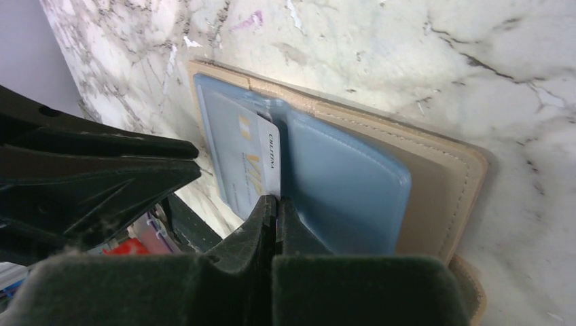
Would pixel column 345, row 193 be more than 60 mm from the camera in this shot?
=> yes
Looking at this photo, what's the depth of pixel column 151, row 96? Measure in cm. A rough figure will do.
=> approximately 26 cm
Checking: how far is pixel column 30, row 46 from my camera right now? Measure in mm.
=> approximately 502 mm
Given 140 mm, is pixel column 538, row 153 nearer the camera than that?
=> yes
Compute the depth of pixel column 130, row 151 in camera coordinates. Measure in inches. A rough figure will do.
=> approximately 7 in
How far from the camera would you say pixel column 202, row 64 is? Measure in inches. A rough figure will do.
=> approximately 6 in
